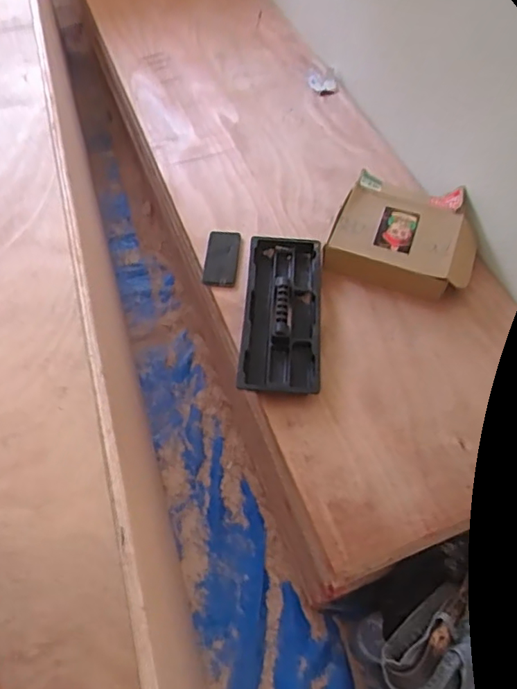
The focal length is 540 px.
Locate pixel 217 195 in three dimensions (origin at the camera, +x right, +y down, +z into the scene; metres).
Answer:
(-0.097, -0.357, 1.282)

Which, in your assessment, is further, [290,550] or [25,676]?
[290,550]

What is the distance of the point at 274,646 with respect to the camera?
1.043m

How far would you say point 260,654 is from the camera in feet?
3.405

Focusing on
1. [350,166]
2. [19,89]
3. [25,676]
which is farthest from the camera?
[350,166]

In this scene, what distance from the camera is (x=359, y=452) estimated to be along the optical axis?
3.122 ft

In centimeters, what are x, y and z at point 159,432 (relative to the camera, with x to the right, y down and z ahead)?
(-23.8, 21.3, 128.8)

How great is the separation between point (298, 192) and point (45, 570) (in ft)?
3.169

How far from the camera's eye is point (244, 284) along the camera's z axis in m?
1.116

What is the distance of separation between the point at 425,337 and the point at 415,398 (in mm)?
129

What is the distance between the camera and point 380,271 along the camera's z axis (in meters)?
1.084

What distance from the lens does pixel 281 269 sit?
1.161 m

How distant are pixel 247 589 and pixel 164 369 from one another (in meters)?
0.563

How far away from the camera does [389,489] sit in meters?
0.913

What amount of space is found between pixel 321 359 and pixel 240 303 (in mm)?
203

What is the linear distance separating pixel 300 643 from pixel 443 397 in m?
0.551

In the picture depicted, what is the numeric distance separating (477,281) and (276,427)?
1.668 feet

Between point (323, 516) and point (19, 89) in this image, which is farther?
point (19, 89)

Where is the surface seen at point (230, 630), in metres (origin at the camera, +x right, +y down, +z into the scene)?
(-0.055, 0.563, 1.055)

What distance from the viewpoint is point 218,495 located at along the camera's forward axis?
120.2 cm

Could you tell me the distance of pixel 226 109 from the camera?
142.0 cm

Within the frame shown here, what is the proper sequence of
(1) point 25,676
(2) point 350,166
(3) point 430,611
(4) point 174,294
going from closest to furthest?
(1) point 25,676, (3) point 430,611, (2) point 350,166, (4) point 174,294
